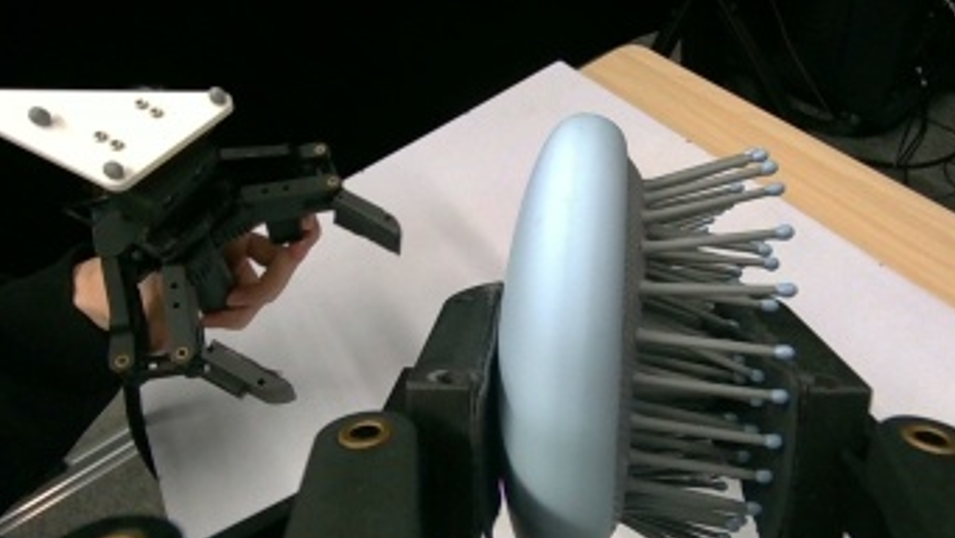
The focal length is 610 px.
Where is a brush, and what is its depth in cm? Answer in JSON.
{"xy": [645, 390], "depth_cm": 9.1}
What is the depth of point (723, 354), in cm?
8.7
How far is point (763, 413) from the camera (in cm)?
8.4
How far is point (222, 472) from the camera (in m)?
0.425
